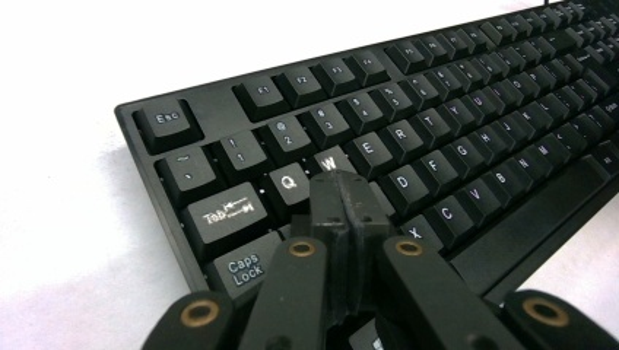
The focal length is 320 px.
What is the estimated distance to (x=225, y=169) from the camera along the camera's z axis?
110mm

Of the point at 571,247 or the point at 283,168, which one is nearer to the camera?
the point at 283,168

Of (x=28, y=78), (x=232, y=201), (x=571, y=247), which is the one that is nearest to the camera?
(x=232, y=201)

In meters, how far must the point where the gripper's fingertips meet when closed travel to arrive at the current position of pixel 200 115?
0.058

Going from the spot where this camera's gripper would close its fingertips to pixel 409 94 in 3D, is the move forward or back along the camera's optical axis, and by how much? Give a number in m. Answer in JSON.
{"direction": "forward", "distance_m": 0.040}

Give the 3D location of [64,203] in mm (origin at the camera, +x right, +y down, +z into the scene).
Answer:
(-85, 10, 109)

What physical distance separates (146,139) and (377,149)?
86 millimetres

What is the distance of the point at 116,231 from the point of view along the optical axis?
0.109 meters

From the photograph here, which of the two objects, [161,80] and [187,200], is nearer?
[187,200]

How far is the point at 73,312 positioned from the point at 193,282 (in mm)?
38

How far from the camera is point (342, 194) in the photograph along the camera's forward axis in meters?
0.087

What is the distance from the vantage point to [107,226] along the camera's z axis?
0.109 meters

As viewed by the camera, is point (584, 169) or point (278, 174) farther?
point (584, 169)

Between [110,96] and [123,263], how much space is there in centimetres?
7.3

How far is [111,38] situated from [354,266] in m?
0.155

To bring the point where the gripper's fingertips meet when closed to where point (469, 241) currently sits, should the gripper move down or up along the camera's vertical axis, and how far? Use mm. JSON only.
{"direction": "down", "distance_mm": 19}

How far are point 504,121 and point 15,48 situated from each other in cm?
22.6

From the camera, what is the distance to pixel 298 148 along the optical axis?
11.8 centimetres

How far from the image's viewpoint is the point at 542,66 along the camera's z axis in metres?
0.194

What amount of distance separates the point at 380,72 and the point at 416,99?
0.072 feet

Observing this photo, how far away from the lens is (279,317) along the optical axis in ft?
0.164

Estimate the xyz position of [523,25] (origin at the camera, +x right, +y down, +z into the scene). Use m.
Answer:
(0.145, -0.101, 0.212)

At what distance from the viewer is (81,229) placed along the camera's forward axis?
10.6 centimetres

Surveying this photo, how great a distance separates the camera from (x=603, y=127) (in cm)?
18.0

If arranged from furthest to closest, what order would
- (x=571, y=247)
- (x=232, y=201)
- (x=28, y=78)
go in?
(x=571, y=247) > (x=28, y=78) > (x=232, y=201)

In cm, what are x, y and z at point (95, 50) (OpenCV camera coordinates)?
(-9.8, -5.7, 14.4)

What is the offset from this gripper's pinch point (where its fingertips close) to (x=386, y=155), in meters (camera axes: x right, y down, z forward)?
(0.021, -0.015, 0.014)
